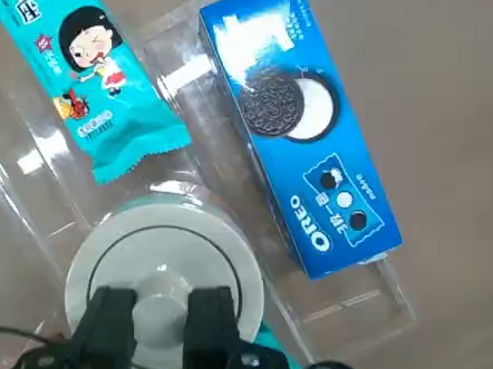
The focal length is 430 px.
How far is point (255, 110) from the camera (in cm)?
25.2
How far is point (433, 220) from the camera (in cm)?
34.3
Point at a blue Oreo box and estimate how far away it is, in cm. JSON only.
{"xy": [268, 45], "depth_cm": 25.0}
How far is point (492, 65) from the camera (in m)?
0.34
